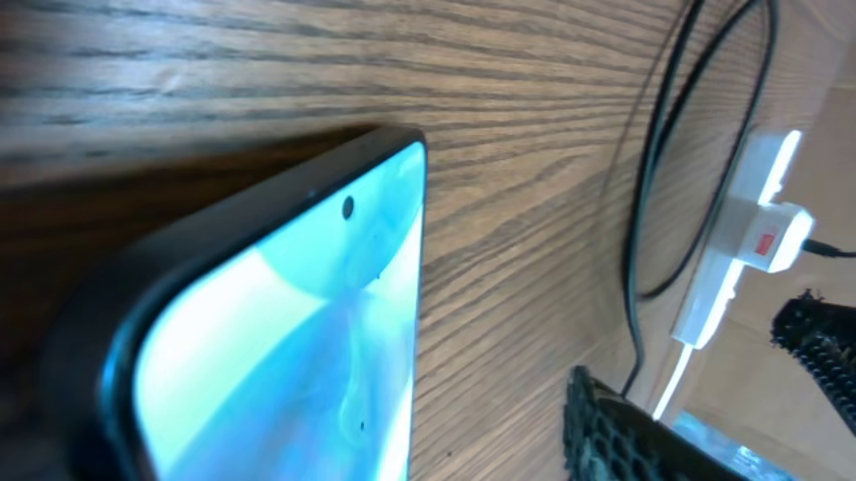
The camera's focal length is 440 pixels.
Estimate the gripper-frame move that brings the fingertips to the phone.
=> It needs 1.0 inches to the left, 1.3 inches up and 1.0 inches back.
